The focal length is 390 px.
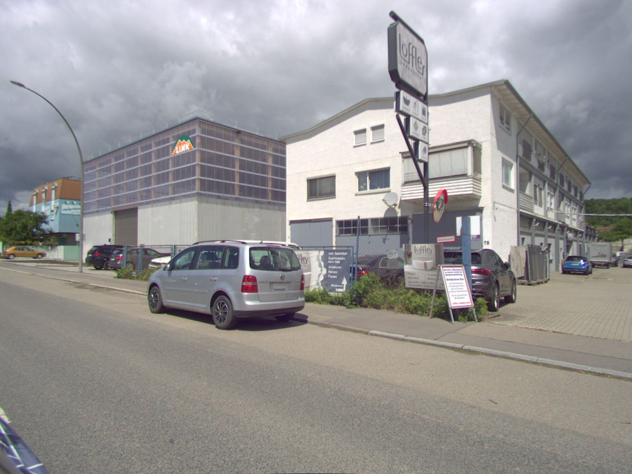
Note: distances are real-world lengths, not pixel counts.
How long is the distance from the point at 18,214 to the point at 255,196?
39.2 metres

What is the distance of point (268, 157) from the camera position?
131 ft

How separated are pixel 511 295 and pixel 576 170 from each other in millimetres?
35709

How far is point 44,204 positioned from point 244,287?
6936cm

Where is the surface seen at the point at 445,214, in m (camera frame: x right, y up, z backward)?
(6.80, 1.15, -20.68)

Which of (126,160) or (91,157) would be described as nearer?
(126,160)

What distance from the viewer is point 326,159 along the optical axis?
2595 centimetres

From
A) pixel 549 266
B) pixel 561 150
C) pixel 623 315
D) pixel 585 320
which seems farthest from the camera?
pixel 561 150

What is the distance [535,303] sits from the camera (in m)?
12.1

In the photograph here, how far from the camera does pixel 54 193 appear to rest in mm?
59257

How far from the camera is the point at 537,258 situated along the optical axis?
20.0 metres

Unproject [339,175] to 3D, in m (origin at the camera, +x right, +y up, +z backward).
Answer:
(1.54, 3.80, -25.24)

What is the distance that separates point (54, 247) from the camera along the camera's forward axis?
56714mm

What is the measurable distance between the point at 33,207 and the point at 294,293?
74840 millimetres

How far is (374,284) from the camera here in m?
10.0

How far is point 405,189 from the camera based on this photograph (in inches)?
819

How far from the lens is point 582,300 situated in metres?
13.3

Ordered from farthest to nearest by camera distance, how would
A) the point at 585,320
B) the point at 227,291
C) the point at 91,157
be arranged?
the point at 91,157
the point at 585,320
the point at 227,291

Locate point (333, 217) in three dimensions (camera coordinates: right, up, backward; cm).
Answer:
(116, 120, -2550)

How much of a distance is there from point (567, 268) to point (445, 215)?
52.2ft

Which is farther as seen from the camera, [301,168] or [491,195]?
[301,168]

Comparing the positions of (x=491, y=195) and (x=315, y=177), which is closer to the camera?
(x=491, y=195)

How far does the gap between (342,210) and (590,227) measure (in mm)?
44955
